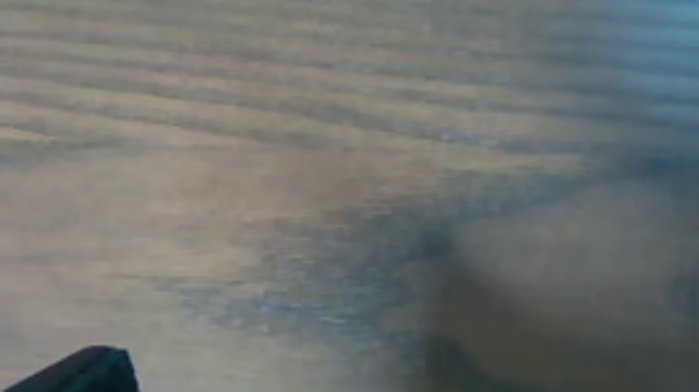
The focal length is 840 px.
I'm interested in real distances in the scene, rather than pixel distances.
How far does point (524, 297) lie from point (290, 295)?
0.184 feet

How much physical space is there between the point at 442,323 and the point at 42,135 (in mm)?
119

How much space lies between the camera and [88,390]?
0.316 feet

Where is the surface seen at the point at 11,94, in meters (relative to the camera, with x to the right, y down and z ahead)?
(-0.089, -0.029, 0.246)

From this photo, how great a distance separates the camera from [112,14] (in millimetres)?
247

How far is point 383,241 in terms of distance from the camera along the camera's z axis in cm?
20.9

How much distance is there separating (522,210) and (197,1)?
4.33 inches

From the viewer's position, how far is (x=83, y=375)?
0.096m

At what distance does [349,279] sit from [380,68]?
0.056m

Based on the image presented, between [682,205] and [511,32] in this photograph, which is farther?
[511,32]

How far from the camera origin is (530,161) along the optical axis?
206mm

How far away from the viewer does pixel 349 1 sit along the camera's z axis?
232 mm

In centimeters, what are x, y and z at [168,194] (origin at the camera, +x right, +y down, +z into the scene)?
(-4.4, -0.1, 22.6)

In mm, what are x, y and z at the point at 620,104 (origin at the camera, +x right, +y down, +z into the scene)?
(69, -23, 205)

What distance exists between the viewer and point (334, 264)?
210 mm

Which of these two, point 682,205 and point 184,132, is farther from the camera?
point 184,132

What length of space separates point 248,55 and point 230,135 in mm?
23

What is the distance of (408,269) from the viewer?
0.673 ft

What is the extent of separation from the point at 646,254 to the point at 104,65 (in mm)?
153

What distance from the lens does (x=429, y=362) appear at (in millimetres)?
197
